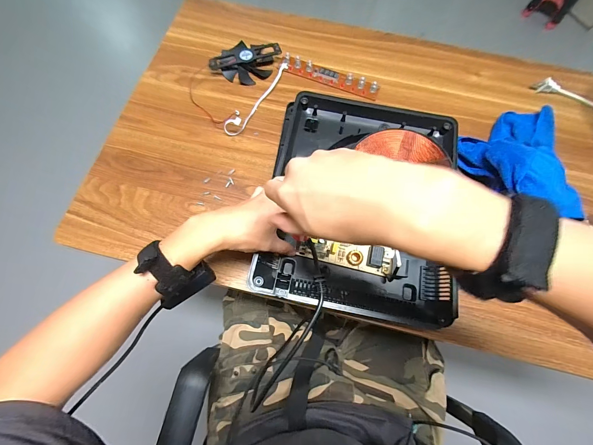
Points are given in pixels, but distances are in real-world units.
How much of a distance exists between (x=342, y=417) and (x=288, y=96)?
590mm

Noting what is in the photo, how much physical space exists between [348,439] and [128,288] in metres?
0.369

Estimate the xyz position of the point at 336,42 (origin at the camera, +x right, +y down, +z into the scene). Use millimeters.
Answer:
(86, -389, 608)

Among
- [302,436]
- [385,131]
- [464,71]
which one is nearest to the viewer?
[302,436]

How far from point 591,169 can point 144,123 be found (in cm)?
80.3

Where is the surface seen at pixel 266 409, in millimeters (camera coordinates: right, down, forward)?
(-51, 326, 489)

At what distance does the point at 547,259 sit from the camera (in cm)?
14.5

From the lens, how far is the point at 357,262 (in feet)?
1.333

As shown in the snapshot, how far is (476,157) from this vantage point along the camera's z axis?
46.9cm

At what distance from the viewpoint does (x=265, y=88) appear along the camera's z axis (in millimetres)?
553

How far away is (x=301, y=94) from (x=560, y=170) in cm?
42.3

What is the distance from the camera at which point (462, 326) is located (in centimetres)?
40.1

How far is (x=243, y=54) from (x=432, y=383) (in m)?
0.737

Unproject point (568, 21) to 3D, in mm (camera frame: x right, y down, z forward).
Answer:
(1857, -1369, 1914)

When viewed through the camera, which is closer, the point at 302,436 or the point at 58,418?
the point at 58,418

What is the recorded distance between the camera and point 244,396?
0.498 meters

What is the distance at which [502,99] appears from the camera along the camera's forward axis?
0.567 meters

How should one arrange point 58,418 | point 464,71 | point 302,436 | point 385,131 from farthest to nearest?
point 464,71
point 385,131
point 302,436
point 58,418

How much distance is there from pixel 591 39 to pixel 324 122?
8.506 ft

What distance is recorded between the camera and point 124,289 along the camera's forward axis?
0.285 meters

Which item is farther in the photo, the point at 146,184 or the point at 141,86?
the point at 141,86

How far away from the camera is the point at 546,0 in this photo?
191.8 centimetres

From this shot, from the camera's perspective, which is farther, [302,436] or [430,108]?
[430,108]
